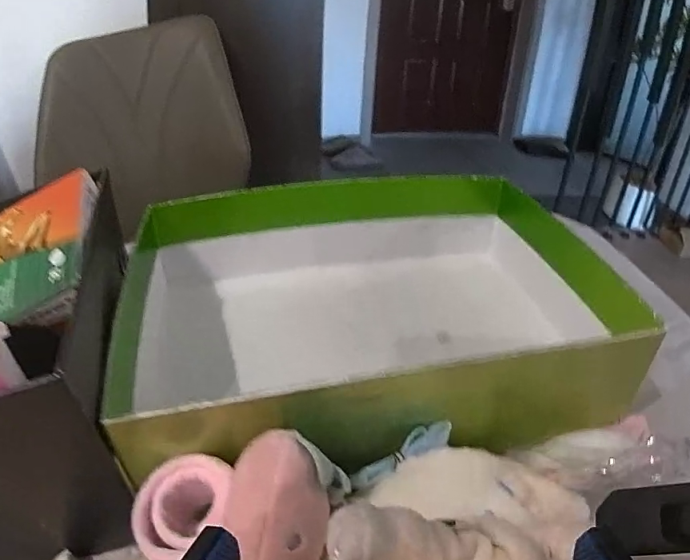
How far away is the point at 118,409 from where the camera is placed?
190 millimetres

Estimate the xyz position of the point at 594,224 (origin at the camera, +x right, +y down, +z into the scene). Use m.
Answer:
(1.126, -0.303, 2.069)

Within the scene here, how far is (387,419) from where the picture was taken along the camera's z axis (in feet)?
0.64

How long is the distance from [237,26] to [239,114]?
22.8 cm

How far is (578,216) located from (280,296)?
6.842ft

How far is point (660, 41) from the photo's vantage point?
165.8 cm

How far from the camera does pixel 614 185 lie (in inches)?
83.52

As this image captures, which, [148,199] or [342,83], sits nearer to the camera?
[148,199]

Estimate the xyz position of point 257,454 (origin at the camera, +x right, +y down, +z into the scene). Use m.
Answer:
(-0.032, 0.060, 0.166)

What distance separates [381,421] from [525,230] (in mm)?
239

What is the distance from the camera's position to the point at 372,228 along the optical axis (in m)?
0.37

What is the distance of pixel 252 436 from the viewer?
0.608 feet

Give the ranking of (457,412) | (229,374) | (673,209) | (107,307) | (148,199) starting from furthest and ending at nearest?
(673,209), (148,199), (229,374), (107,307), (457,412)

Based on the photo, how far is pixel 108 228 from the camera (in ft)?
0.88

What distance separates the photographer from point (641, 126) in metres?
1.93

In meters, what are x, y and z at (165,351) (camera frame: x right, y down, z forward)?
(-0.116, 0.041, 0.301)

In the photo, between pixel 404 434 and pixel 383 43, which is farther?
pixel 383 43

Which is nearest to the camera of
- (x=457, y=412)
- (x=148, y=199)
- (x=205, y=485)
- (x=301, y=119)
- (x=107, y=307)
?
(x=205, y=485)

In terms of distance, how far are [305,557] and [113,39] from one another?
1.09 metres

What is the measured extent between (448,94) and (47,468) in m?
3.00

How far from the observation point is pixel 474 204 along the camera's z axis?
0.38m

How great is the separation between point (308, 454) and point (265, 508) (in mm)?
25
